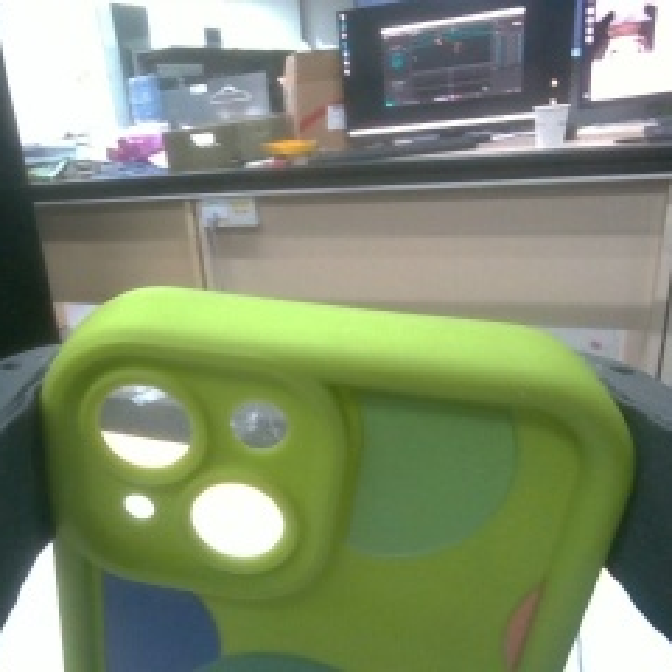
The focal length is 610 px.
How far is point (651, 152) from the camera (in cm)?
100.6
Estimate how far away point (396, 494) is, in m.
0.081
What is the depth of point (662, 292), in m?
1.339
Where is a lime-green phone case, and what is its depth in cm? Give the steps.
Position in the image: (343, 471)
Opposite edges: (51, 480), (628, 480)
Size in pixels = 628 - 51 = 577 px
Real size ~ 7.6 cm
Depth = focal length * real size / size in pixels = 610 * 7.6 / 577 = 8.0 cm
